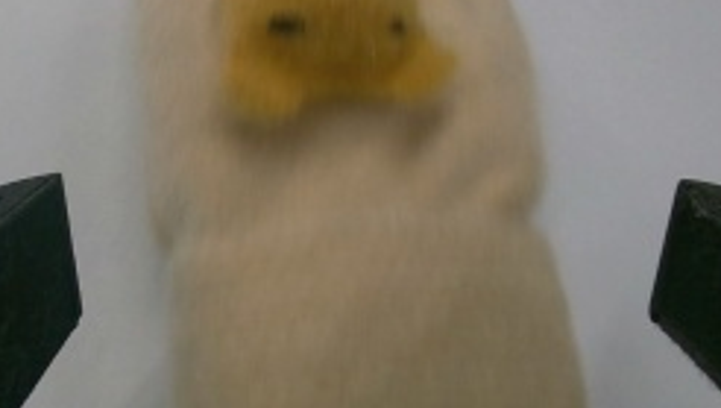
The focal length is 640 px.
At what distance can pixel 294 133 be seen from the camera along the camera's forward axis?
128 mm

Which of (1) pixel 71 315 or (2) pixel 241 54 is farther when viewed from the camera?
(2) pixel 241 54

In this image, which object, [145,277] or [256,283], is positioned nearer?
[256,283]

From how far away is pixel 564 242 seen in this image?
6.37 inches

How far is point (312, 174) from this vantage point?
0.124 metres

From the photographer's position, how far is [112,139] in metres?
0.158

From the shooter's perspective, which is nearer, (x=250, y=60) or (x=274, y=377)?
(x=274, y=377)

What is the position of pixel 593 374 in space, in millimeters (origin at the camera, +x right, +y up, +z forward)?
(54, -40, 149)

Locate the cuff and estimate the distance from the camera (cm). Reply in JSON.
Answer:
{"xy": [379, 383], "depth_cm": 10.5}

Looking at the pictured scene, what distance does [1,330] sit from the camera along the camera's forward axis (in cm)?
7.6

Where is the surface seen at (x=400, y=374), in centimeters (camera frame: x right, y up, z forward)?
(0.6, -2.8, 10.6)

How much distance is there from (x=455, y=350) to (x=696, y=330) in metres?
0.037

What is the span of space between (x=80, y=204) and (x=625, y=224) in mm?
136

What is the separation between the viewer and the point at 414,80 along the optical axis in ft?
0.434

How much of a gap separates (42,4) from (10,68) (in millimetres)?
22

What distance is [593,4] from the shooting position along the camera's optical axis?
0.192 metres

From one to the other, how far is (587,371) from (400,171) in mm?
68

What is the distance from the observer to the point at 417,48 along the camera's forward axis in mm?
133
